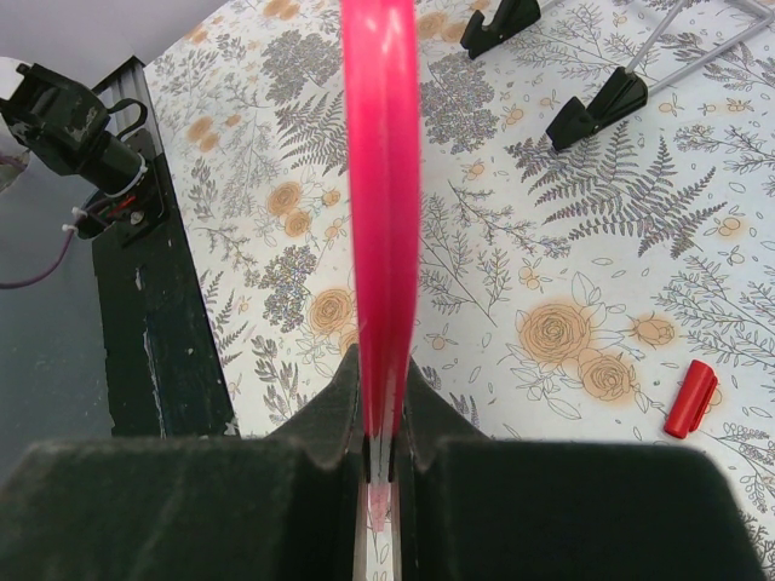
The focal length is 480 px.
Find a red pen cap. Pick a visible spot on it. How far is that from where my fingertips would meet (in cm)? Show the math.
Where the fingertips would meet: at (383, 357), depth ≈ 14.9 cm
Red pen cap: at (690, 401), depth ≈ 24.9 cm
Forward = object depth - fingertip depth = 24.9 - 14.9 = 10.0 cm
Right of the fingertips ≈ 16.2 cm
Down from the fingertips ≈ 3.7 cm
Straight-line distance = √(forward² + right² + down²) = √(10.0² + 16.2² + 3.7²) = 19.4 cm
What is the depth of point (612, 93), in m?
0.338
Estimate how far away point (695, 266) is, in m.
0.284
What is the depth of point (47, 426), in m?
0.463
